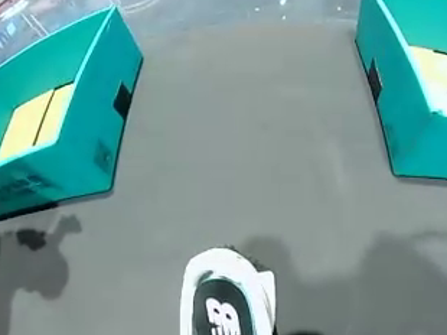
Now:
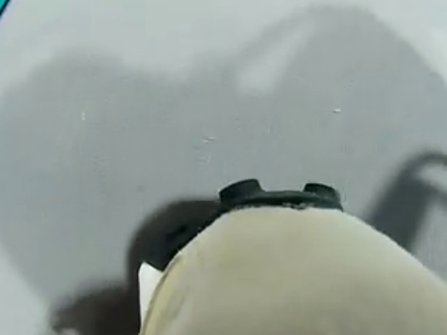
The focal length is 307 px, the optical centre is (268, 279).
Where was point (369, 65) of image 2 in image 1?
[282, 184]
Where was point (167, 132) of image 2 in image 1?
[204, 232]
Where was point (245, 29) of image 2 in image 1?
[227, 183]
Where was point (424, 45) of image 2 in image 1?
[316, 158]
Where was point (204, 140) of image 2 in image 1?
[217, 234]
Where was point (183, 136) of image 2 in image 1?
[209, 233]
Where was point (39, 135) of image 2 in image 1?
[153, 234]
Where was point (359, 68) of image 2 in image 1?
[277, 188]
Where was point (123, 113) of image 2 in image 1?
[186, 226]
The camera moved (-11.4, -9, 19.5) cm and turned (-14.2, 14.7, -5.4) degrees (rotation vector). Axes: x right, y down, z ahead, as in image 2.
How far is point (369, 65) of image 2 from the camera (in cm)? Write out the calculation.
Match in image 1: (282, 184)
Lens distortion: too large to triangulate
Depth by eye ≈ 13.5 cm
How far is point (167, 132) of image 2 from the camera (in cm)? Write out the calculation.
Match in image 1: (204, 232)
Lens distortion: too large to triangulate
Depth by eye ≈ 12.1 cm
